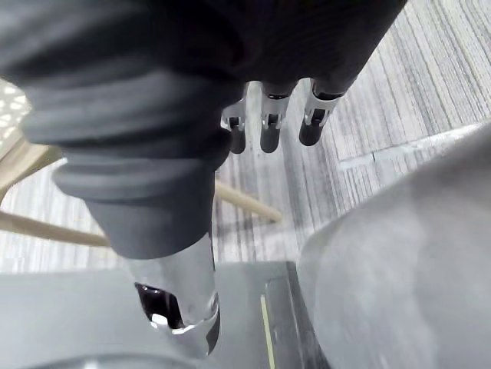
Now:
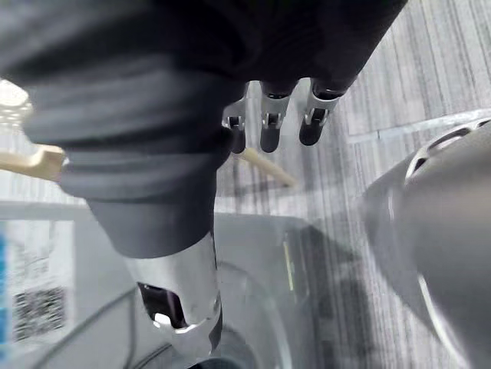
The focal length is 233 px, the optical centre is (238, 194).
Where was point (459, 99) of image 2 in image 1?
[465, 109]
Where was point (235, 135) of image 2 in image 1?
on the gripper
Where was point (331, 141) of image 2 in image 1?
[319, 168]
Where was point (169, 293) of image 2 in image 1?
on the gripper
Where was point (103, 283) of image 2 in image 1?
out of view
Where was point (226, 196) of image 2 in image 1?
hidden
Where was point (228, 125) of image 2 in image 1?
on the gripper
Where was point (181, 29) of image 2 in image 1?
on the gripper
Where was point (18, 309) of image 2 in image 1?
out of view
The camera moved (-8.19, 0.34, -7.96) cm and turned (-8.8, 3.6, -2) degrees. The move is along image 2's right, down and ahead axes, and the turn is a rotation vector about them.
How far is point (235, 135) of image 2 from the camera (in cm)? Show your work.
In image 1: it moves with the camera, so can't triangulate
Depth by eye ≈ 14.6 cm
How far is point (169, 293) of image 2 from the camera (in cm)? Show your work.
In image 1: it moves with the camera, so can't triangulate
Depth by eye ≈ 6.0 cm
